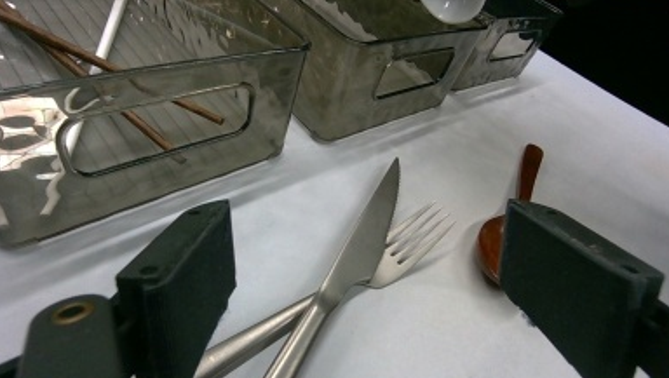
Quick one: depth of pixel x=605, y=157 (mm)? ~373mm.
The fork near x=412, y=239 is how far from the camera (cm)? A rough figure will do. ~23cm.
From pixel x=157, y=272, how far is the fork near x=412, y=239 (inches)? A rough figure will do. ~7in.
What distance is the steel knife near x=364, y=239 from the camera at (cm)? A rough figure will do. ~20cm.
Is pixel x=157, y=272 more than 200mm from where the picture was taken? No.
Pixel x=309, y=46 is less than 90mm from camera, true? No.
